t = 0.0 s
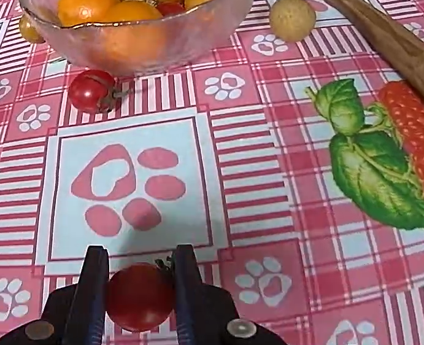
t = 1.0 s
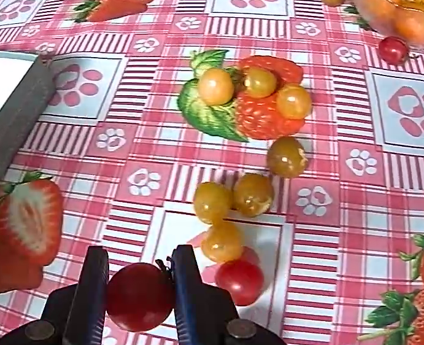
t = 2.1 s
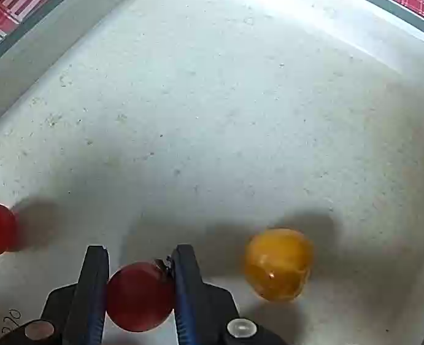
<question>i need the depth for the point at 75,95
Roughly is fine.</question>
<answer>approximately 17 cm</answer>
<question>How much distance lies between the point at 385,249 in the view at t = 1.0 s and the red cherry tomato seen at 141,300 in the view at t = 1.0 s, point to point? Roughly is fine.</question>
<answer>approximately 14 cm</answer>
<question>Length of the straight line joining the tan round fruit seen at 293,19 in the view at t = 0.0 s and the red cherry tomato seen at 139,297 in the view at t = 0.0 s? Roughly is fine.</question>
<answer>approximately 15 cm</answer>
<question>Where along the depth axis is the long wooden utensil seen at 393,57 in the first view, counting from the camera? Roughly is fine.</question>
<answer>approximately 18 cm</answer>
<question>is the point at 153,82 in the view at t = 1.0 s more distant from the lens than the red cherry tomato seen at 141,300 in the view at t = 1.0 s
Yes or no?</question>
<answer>yes</answer>
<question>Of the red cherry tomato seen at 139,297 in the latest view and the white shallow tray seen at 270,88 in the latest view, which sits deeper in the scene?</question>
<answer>the white shallow tray</answer>
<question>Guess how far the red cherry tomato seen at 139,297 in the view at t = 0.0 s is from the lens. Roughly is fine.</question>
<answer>approximately 11 cm</answer>
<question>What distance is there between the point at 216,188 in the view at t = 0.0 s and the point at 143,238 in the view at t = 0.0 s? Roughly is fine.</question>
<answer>approximately 3 cm</answer>
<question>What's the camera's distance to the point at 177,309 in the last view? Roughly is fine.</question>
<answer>approximately 11 cm</answer>
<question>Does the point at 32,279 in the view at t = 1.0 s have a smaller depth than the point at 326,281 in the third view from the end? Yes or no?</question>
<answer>no</answer>
